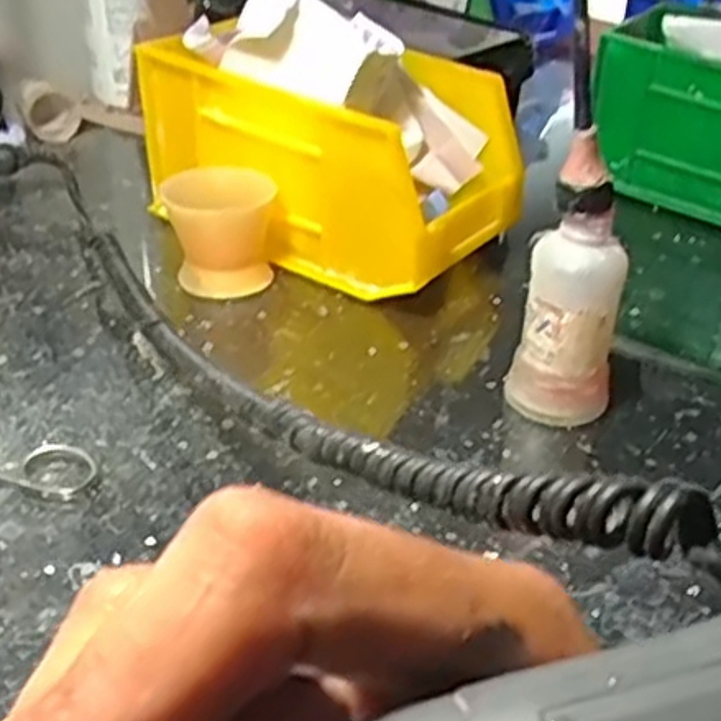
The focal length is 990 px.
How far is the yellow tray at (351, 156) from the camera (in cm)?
49.7
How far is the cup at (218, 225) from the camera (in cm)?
47.4
